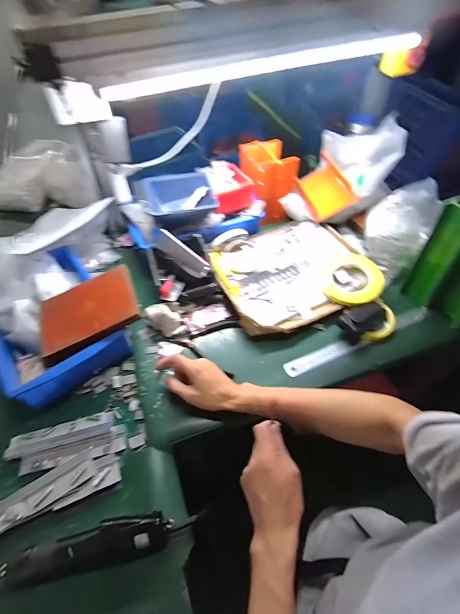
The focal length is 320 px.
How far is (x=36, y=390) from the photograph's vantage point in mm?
523

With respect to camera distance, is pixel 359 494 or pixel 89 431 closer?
pixel 89 431

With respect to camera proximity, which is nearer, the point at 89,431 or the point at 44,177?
the point at 89,431

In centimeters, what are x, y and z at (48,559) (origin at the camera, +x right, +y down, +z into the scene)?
(-23.4, 32.5, 41.5)

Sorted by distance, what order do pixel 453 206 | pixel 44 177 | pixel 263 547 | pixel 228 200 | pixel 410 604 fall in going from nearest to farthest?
pixel 410 604
pixel 263 547
pixel 453 206
pixel 228 200
pixel 44 177

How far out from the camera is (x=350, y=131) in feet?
2.628

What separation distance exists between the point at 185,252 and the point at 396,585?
554mm

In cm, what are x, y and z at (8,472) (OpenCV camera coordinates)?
(-34.3, 25.5, 49.8)

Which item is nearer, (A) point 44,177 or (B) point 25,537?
(B) point 25,537

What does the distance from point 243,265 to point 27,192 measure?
669 millimetres

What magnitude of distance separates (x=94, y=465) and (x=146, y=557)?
0.480 feet

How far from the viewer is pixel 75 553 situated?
41.5 centimetres

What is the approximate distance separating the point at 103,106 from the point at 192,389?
20.54 inches

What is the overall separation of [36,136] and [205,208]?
3.287 ft

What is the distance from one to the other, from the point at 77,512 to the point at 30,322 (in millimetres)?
328

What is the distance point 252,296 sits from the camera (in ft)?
2.189

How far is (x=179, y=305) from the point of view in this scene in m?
0.635

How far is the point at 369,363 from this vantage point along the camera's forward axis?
628 mm

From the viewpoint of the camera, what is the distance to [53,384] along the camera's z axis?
541 mm

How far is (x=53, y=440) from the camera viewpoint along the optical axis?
20.50 inches

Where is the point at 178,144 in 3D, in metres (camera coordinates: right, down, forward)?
(-0.120, -0.378, 0.752)

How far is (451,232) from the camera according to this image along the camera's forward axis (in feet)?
1.785

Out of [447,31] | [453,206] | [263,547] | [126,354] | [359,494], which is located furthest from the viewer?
[447,31]
